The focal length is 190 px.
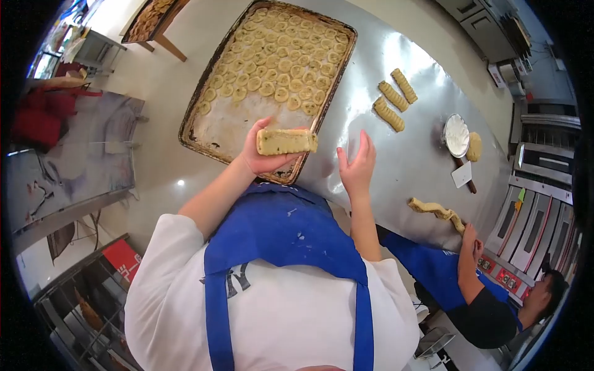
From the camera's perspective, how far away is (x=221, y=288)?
170 mm

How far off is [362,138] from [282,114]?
258mm

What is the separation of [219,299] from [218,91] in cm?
57.5

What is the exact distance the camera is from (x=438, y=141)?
0.64m

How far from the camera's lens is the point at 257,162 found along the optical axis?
39.4cm

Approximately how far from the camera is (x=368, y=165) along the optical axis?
1.363ft

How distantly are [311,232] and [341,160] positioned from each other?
0.22 m

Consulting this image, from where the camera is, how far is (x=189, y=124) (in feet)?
1.70

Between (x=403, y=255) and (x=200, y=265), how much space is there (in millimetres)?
785

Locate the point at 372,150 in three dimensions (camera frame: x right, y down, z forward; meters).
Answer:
(0.181, -0.080, 0.428)

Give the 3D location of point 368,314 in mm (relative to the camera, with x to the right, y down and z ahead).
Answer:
(88, 163, 182)

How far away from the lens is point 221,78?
50.9 cm

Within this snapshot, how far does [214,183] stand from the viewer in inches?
14.04

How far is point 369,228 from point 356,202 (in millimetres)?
74

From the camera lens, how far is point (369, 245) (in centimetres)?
41.3

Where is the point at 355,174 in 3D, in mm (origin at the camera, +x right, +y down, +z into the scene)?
(133, -20, 417)

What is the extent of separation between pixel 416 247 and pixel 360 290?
2.083 feet

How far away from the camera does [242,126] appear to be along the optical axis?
1.798 feet

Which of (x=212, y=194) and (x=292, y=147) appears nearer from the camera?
(x=212, y=194)
